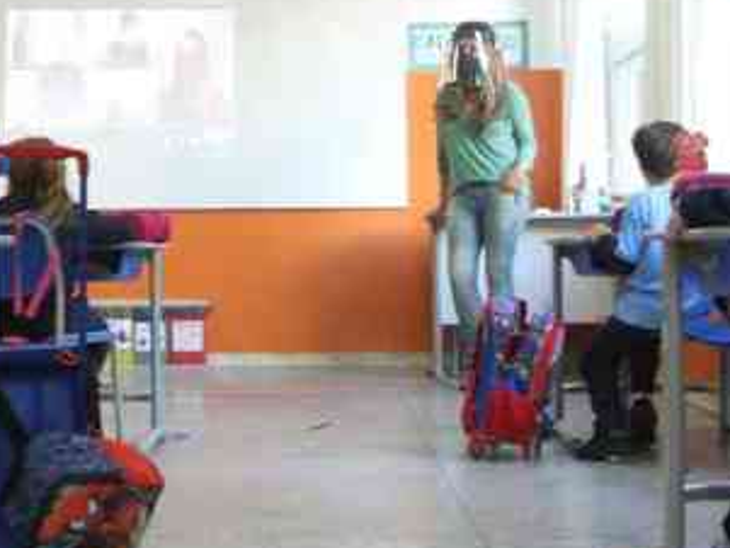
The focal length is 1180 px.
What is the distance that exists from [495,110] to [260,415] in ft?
5.34

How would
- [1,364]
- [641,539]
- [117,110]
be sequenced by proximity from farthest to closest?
[117,110] → [641,539] → [1,364]

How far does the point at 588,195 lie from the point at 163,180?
7.60 feet

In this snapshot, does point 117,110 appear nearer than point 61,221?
No

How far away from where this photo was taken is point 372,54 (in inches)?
263

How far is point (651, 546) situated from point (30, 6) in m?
5.17

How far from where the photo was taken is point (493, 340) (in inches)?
148

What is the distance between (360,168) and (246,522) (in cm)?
416

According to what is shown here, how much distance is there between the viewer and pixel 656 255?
12.1 ft

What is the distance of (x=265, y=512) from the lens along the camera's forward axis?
2.82 meters

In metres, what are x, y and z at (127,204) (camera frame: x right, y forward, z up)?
(-1.35, 6.59, 0.39)

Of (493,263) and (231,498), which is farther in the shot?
(493,263)

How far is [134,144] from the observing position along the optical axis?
6.62 meters

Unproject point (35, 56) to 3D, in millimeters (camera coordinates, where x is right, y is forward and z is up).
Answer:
(-1895, 6573, 1244)

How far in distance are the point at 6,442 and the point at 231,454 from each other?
6.75 ft

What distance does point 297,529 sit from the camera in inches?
104

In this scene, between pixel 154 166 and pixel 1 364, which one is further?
pixel 154 166

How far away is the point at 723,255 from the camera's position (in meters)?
2.36

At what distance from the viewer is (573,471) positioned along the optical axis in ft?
11.5

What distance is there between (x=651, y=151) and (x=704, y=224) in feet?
6.00

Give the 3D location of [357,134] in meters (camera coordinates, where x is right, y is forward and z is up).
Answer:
(-0.05, 6.69, 0.79)

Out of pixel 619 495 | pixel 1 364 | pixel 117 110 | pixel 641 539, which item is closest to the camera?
pixel 1 364

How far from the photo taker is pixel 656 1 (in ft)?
15.9
